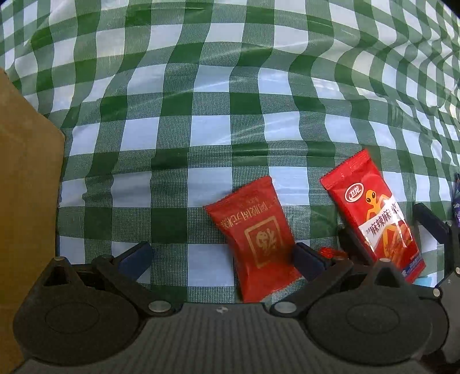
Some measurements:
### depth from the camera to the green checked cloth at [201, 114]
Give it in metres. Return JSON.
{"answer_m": 0.168}

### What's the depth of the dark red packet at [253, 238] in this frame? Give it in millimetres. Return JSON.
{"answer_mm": 139}

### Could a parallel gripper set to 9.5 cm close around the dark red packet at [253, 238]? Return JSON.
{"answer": true}

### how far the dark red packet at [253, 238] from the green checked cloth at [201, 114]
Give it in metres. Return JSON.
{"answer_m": 0.106}

